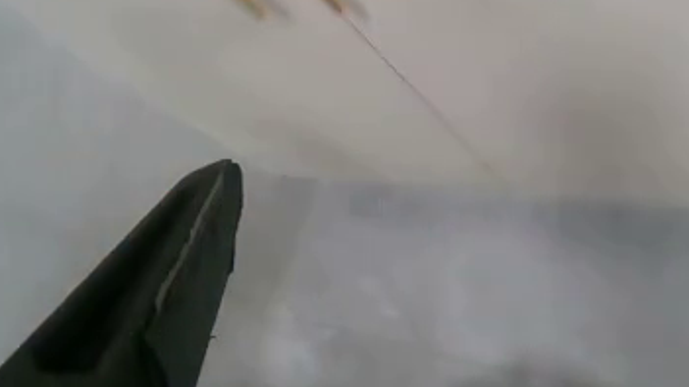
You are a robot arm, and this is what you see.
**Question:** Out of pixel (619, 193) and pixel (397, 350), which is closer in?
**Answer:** pixel (619, 193)

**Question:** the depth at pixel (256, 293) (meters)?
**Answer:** 1.086 metres

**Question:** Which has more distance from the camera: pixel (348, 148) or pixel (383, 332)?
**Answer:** pixel (383, 332)

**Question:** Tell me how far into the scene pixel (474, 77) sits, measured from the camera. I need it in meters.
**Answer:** 0.543 metres

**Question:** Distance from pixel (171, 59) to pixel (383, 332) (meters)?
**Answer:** 0.549 metres

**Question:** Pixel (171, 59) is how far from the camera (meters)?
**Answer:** 0.709 metres

